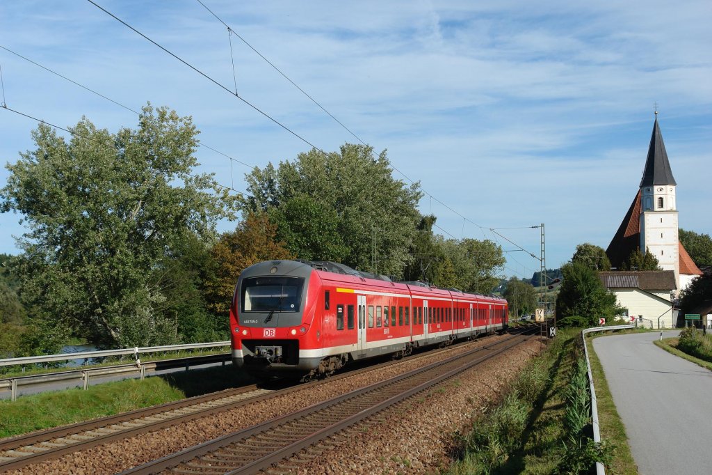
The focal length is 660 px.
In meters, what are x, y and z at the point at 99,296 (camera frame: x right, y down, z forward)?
(-12.67, 2.91, 32.78)

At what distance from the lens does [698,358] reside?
96.8ft

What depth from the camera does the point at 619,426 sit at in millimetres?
11352

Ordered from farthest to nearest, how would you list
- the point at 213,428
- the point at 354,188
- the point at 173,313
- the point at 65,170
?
the point at 354,188
the point at 173,313
the point at 65,170
the point at 213,428

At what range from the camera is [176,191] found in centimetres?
3359

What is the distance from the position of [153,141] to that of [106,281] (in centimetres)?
782

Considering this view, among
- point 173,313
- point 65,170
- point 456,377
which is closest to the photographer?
point 456,377

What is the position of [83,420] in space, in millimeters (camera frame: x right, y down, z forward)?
(-5386, 3602, 13078)

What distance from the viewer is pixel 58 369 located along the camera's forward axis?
67.6ft

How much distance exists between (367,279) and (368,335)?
185cm

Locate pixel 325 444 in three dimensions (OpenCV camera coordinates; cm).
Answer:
(-49, 332, 1064)

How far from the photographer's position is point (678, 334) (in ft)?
162

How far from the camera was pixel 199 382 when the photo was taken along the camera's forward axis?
17.5m

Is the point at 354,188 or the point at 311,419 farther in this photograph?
the point at 354,188

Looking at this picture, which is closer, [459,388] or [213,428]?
[213,428]

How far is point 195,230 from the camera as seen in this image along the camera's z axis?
115ft

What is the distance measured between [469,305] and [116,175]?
21.7 meters

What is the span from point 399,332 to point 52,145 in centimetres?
1847

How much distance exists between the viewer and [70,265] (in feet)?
103

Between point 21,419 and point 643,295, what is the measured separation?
67.6 m

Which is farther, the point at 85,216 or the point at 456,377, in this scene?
the point at 85,216

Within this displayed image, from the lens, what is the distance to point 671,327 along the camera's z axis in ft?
225

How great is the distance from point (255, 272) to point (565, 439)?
9230 millimetres
